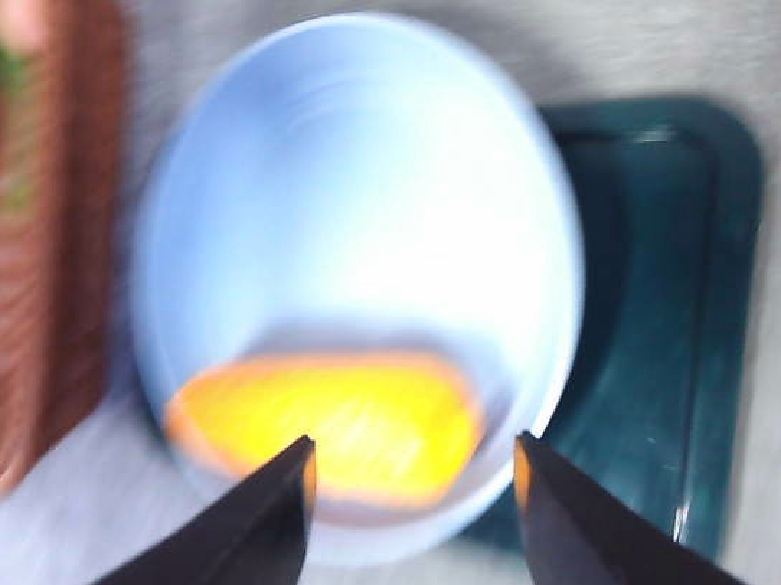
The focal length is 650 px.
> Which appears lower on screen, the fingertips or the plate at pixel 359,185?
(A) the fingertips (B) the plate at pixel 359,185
(A)
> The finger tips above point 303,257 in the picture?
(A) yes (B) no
(B)
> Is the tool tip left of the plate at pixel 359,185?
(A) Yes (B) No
(B)
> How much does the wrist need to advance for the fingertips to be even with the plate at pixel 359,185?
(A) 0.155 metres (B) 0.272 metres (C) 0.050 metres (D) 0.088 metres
(A)
